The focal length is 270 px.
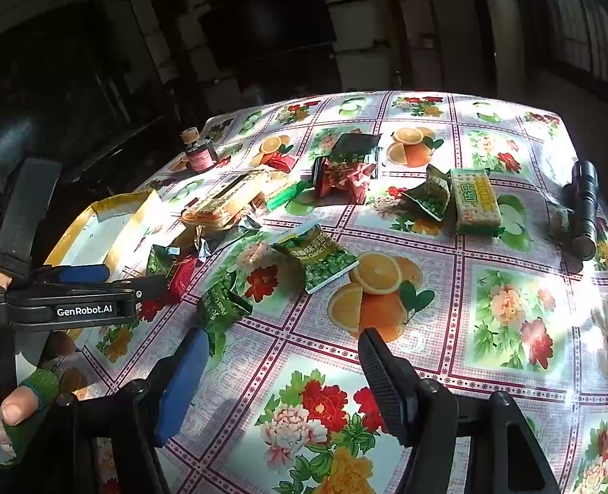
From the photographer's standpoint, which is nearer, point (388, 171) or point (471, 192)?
point (471, 192)

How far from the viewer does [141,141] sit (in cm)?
160.0

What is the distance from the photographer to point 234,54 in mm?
2084

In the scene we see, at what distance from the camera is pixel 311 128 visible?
0.448 meters

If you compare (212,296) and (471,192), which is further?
(471,192)

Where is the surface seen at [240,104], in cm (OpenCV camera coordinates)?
(-60.3, -142.3, 238.7)

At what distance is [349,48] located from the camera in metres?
1.815

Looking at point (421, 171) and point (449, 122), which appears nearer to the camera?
point (421, 171)

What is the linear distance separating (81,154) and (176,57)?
1.530 m

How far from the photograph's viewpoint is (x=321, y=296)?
22.2cm

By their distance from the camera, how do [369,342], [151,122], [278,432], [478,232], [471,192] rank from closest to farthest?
1. [369,342]
2. [278,432]
3. [478,232]
4. [471,192]
5. [151,122]

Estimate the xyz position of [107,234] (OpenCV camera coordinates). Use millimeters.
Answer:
(-355, -27, 402)

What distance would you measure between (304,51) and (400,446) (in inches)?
101.53

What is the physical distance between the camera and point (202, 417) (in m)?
0.159

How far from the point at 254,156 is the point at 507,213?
0.418 metres

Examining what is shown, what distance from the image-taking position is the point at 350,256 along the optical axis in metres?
0.232

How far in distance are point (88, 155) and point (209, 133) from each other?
2.838m

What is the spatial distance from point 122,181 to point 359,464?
6.762 feet

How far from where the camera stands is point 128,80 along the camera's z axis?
238.0 cm

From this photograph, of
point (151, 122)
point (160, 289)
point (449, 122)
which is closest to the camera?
point (160, 289)

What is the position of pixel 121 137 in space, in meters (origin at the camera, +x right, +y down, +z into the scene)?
(-1.401, -0.879, 1.651)

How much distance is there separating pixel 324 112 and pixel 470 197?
0.326 metres

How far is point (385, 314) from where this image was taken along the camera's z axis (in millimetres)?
196
